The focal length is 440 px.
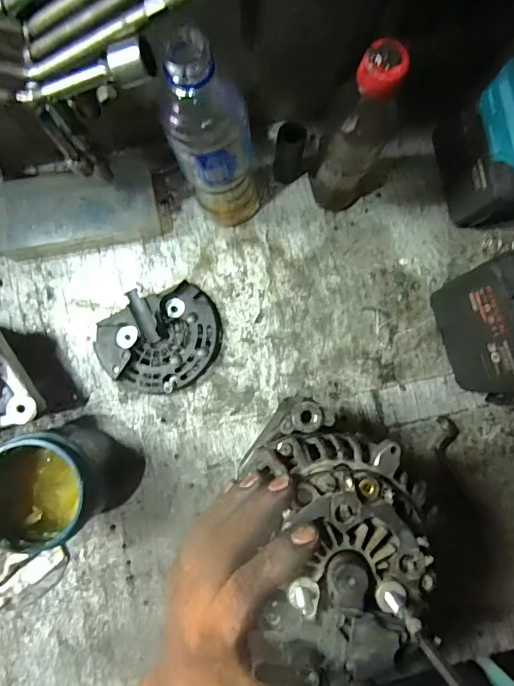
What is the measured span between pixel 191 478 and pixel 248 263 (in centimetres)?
22.7

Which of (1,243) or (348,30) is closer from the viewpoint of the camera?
(348,30)

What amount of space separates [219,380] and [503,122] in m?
0.34

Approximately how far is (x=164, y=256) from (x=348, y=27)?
0.26m

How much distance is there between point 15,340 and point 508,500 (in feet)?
1.73

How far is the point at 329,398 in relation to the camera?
0.45m

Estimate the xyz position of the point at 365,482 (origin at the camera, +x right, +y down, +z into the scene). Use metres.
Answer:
(0.070, 0.090, 0.282)

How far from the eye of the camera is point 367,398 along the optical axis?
1.486 feet

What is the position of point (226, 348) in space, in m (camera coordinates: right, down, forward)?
(-0.032, 0.006, 0.452)

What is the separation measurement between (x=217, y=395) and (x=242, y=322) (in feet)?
0.26

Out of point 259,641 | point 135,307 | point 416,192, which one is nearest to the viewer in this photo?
point 259,641

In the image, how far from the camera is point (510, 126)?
0.35 metres

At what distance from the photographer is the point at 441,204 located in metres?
0.47

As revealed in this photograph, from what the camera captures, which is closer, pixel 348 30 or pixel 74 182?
pixel 348 30

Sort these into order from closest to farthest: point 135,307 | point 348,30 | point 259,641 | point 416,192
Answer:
point 259,641 < point 348,30 < point 135,307 < point 416,192

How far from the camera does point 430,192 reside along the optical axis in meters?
0.47

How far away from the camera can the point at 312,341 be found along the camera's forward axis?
1.495 ft

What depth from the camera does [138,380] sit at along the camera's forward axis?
1.411 feet

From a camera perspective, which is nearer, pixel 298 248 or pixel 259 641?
pixel 259 641

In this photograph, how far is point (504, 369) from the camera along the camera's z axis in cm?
36.4

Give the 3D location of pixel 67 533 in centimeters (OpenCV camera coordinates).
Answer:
(-14.6, 14.6, 33.6)

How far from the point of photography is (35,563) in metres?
0.42

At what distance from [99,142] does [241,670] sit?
45.3 centimetres
